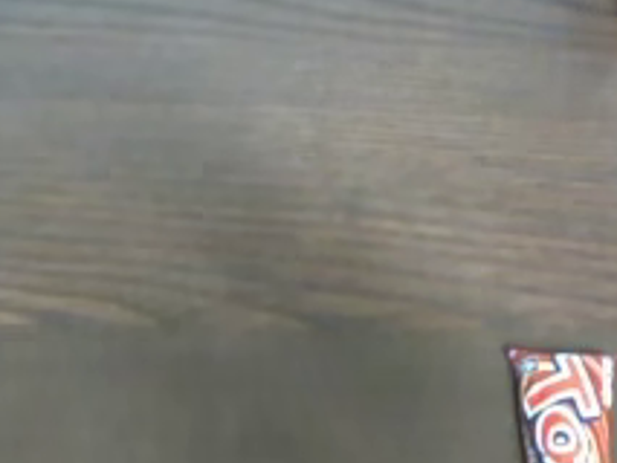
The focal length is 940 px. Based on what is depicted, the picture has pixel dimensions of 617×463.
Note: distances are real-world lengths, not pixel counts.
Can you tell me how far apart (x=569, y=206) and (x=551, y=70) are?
9.6 centimetres

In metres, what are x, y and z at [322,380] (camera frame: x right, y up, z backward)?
(0.007, -0.071, -0.445)

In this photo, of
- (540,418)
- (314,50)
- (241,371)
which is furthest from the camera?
(314,50)

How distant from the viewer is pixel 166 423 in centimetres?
43.2

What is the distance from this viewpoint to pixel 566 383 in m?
0.424

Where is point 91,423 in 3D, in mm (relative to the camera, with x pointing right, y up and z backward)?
(-101, -90, -431)

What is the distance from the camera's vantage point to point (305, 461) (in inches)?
16.65

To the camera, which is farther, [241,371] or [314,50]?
[314,50]

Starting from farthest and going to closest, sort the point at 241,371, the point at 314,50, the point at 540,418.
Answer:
the point at 314,50 > the point at 241,371 > the point at 540,418

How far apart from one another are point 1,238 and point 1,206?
0.020m

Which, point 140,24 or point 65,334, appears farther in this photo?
point 140,24

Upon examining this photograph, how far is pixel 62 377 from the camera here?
444mm

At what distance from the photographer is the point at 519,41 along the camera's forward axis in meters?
0.569

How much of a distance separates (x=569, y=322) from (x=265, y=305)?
0.151 meters

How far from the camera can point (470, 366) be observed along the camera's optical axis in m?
0.451

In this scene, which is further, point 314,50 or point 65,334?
point 314,50

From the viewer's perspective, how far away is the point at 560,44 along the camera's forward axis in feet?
1.863

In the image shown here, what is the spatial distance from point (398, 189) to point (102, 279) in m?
0.162

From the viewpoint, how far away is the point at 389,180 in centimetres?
51.0

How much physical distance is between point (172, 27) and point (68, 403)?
24.4 cm

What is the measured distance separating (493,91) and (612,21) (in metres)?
0.096

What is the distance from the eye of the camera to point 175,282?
0.474m

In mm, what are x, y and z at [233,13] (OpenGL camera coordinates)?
(-46, 130, -578)
